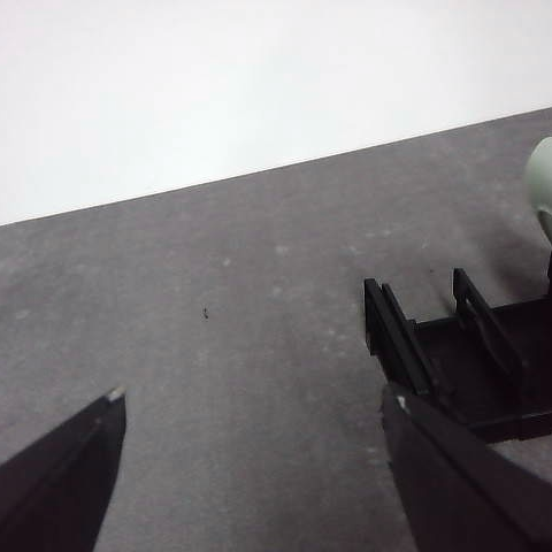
What's the approach distance from the fingertips to the black rack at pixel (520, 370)?
Answer: roughly 7.6 in
Does the black rack lie left or right of the jaws?
Answer: right
